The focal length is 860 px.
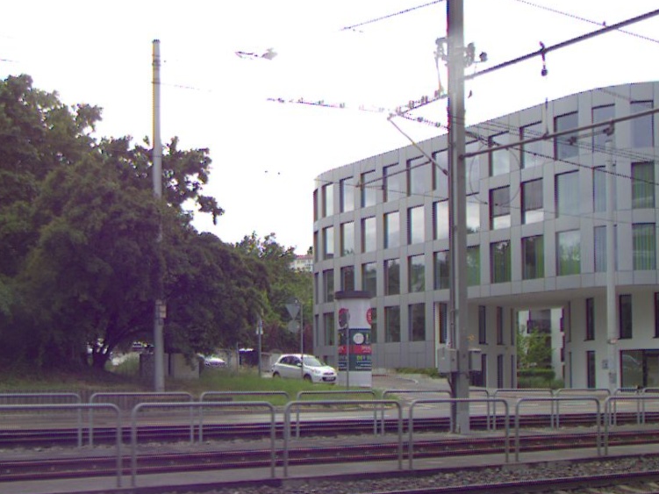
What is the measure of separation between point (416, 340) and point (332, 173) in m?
16.6

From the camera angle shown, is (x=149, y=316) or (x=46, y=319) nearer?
(x=46, y=319)

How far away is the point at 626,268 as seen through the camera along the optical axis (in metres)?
55.8

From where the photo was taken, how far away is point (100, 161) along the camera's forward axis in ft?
92.0

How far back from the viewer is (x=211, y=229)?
30.3 meters

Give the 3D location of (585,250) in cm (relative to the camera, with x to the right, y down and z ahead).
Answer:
(1515, 38, 5674)

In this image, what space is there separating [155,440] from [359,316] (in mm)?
23320

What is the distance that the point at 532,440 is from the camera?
16092mm

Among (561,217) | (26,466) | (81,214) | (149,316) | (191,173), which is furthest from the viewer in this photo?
(561,217)

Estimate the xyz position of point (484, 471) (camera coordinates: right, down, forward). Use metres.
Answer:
(2.14, 3.06, 12.54)

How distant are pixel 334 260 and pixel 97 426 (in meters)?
56.9

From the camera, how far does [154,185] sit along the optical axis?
28.5 m

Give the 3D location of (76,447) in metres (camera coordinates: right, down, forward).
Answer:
(-3.91, 2.99, 12.82)

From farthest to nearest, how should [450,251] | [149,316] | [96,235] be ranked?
[149,316] → [96,235] → [450,251]

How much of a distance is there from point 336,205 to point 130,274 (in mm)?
44100

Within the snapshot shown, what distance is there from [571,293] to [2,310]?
46.9 metres

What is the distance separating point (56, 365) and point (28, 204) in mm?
5230

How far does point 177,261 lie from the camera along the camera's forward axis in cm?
2762

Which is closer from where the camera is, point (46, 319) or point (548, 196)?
point (46, 319)

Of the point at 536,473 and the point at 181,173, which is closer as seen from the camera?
the point at 536,473

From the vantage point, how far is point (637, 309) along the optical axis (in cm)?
6063

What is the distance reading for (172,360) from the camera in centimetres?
3348

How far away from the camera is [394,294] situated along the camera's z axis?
224ft
